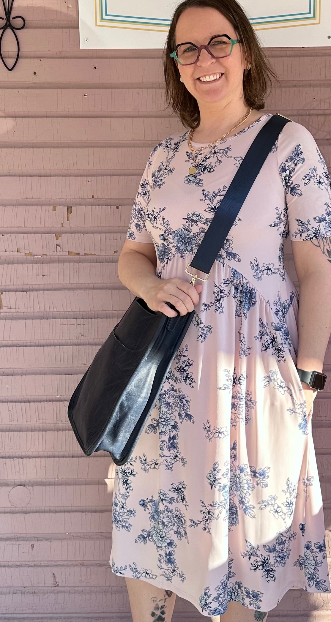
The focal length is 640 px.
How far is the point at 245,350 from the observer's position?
1749 mm

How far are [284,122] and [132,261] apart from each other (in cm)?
62

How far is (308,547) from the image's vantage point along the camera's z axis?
72.0 inches

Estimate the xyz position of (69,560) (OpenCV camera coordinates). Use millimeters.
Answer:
(-365, 947, 2487)

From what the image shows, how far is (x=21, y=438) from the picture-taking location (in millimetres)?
2429

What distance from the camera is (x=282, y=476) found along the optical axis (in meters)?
1.76

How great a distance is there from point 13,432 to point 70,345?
1.28ft

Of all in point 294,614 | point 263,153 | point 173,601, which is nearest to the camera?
point 263,153

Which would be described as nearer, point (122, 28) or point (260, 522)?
point (260, 522)

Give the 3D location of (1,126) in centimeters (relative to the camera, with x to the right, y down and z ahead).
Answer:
(-59, -67, 230)

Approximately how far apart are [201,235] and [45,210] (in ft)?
2.66

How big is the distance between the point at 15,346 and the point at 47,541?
29.7 inches

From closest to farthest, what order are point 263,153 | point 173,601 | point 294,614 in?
point 263,153, point 173,601, point 294,614

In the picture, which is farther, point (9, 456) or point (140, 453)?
point (9, 456)

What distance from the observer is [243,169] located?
1719 mm

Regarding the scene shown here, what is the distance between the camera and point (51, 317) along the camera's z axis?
238cm

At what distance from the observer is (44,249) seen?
235 cm

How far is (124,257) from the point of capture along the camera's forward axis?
205cm

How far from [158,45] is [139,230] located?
2.30 feet

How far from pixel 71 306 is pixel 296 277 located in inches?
33.0

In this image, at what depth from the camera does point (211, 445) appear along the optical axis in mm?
1756

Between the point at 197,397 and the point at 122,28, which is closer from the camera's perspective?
the point at 197,397

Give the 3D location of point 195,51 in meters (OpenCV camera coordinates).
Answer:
(0.09, -0.74, 1.79)
